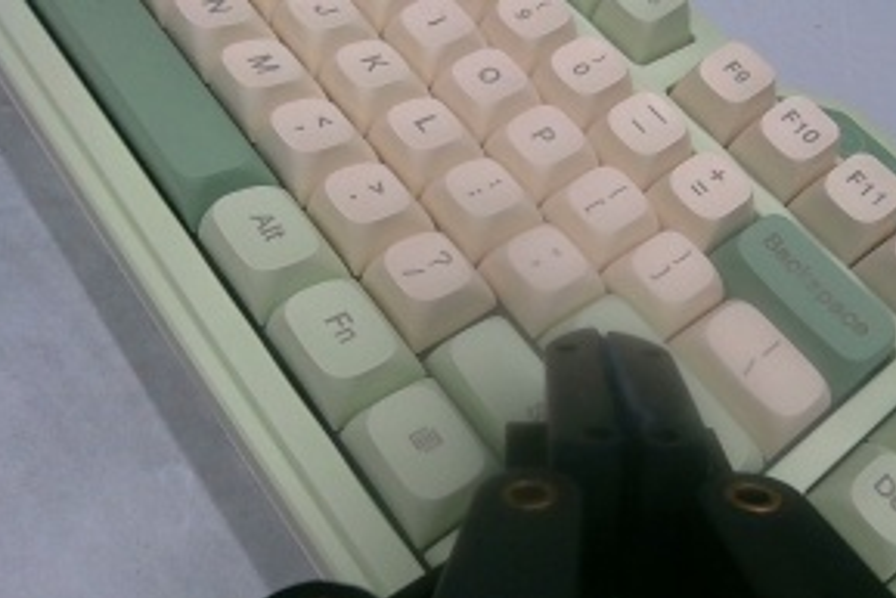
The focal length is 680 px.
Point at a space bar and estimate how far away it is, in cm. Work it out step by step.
Position in the image: (196, 153)
Opposite edges: (114, 119), (187, 67)
Size in pixels = √((187 − 114)² + (119 − 67)²) = 90 px
True size ≈ 1.7 cm
Depth = focal length × true size / size in pixels = 680 × 1.7 / 90 = 12.8 cm
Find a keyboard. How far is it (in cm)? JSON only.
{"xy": [401, 187], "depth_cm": 12.4}
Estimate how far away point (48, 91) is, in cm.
12.9
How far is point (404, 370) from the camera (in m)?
0.11
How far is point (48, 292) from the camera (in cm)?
13.0
